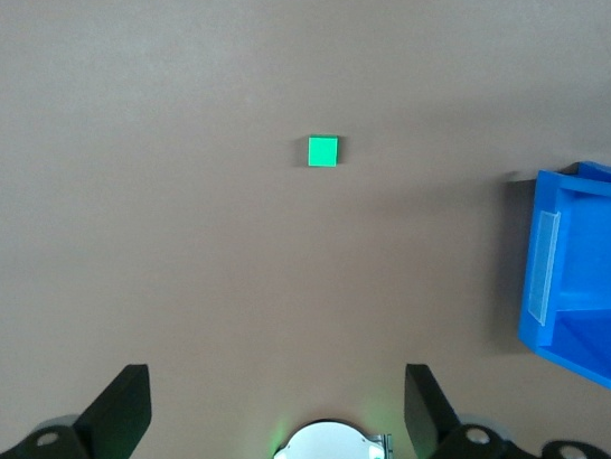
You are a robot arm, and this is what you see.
1. how much further back is the point at <246, 92> compared to the point at <132, 383>
roughly 16.0 inches
2. Estimate how far the point at <246, 92> lies from the point at <132, 383> in the physical scene.
roughly 18.2 inches
3. For this image, determine the depth of the point at <55, 40>.
roughly 20.9 inches
4. At what distance from the camera does the point at <349, 75> appear?
roughly 21.1 inches
5. Note to self: check how much farther the point at <55, 41> is from the camera than the point at <57, 433>.
roughly 16.6 inches
